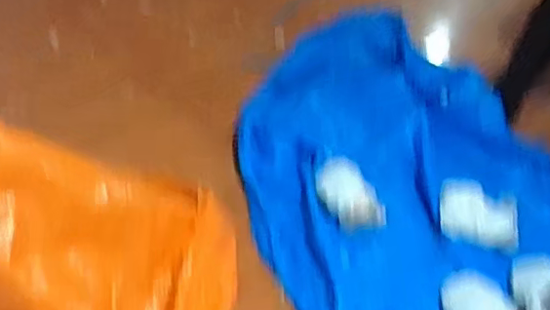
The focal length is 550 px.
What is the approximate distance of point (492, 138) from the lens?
136.7 cm

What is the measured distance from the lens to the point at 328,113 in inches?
58.98

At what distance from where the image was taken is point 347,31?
1696 millimetres

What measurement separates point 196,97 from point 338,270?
692 mm

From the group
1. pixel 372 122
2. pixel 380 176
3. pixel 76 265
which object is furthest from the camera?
pixel 372 122

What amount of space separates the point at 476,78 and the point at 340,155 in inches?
17.68

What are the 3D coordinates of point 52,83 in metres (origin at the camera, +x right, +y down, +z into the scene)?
(-0.623, -0.200, 1.531)

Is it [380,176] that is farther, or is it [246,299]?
[380,176]

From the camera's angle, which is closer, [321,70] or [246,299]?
[246,299]

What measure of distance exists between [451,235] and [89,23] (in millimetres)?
1310

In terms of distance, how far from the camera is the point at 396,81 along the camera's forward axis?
158.4cm

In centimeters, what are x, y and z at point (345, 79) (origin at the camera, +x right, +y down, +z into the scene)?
(20.9, -22.3, 161.8)

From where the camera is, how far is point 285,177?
1291 mm

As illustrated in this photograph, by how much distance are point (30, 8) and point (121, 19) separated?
34.2cm

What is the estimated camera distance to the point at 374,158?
137.4cm

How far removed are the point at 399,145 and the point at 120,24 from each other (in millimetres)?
1012

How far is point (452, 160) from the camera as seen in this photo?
1.436 metres

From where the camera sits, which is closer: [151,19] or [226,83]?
[226,83]

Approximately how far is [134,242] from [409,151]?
771 millimetres

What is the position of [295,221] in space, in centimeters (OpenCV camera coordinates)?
(4.6, 14.8, 121.0)

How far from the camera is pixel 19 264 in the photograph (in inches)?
28.74

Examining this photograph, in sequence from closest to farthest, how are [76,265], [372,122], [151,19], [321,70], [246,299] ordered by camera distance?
[76,265] → [246,299] → [372,122] → [321,70] → [151,19]

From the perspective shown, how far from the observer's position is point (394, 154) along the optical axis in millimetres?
1376
